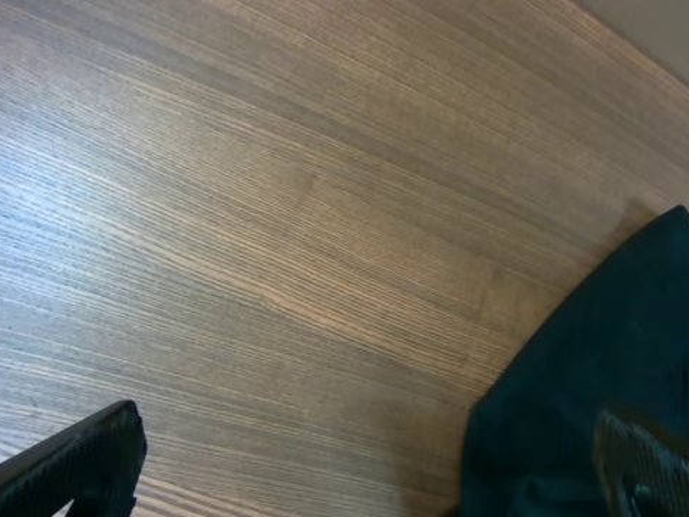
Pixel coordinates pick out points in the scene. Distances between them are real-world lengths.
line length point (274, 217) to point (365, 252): 0.07m
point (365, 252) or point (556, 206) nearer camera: point (365, 252)
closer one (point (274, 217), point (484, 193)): point (274, 217)
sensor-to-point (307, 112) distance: 0.35m
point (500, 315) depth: 0.37m
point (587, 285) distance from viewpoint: 0.40m
